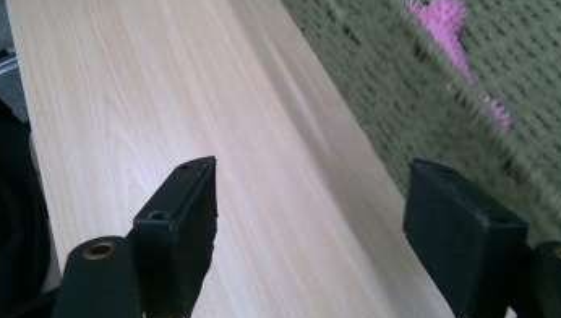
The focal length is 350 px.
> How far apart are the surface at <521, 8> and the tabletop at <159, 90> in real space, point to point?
Looks like 29.9 cm.
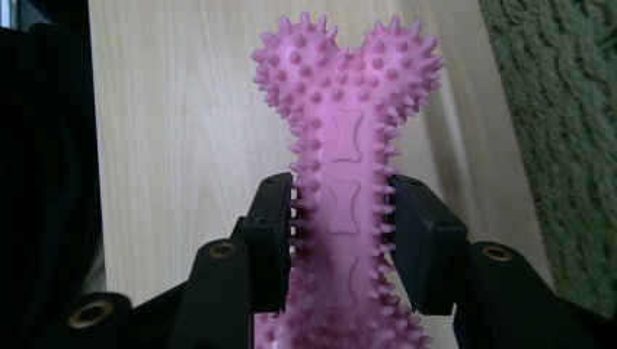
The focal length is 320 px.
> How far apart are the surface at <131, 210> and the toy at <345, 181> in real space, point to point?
Looks like 16.6 cm.
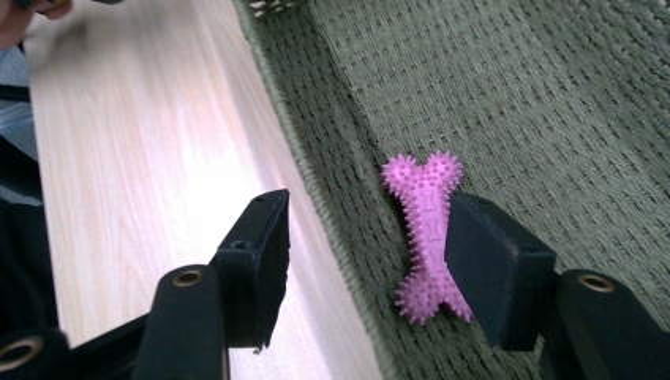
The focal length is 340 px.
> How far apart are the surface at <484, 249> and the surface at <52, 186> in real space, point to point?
Looks like 39.3 cm.
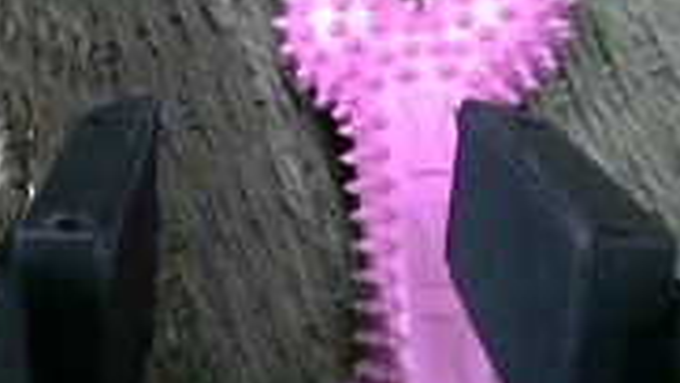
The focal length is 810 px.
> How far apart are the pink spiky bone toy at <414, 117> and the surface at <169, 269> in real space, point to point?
Looks like 6.9 cm.
